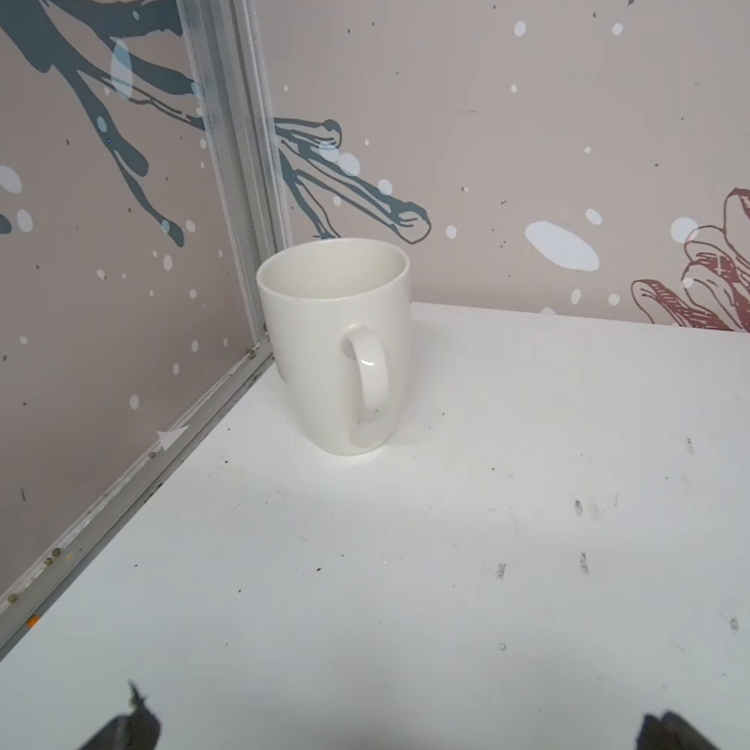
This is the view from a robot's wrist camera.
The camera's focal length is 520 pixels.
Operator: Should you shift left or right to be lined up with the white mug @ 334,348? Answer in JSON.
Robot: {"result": "left"}
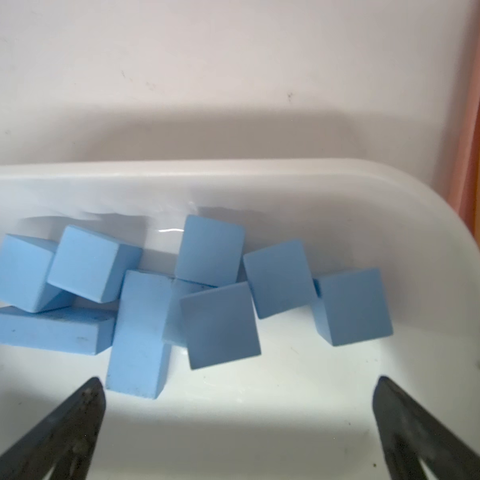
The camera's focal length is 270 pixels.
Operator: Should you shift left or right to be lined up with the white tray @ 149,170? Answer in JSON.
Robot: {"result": "left"}
